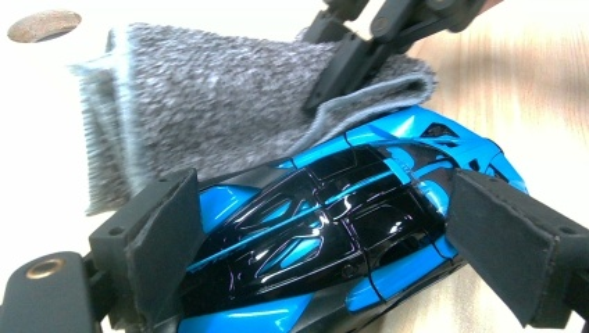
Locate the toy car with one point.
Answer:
[327,229]

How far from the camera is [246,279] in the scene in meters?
0.090

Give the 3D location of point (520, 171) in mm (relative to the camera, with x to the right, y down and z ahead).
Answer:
(111, 2, 147)

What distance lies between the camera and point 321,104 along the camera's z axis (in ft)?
0.430

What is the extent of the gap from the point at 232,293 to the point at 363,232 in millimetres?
45

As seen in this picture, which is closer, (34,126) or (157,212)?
(157,212)

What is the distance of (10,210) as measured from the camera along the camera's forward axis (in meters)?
0.133

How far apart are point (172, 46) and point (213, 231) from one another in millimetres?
66

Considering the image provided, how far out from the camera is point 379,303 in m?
0.094

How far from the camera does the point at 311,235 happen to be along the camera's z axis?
0.096 m

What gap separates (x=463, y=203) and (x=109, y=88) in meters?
0.113

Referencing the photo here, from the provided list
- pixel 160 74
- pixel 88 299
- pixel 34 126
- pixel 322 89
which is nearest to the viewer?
pixel 88 299

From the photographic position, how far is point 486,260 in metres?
0.074

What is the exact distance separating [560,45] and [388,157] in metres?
0.200

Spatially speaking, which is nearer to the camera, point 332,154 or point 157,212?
point 157,212

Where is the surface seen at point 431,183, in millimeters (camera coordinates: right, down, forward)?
(49, 6, 109)

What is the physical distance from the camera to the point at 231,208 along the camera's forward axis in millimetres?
101

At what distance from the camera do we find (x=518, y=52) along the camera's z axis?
0.209 meters
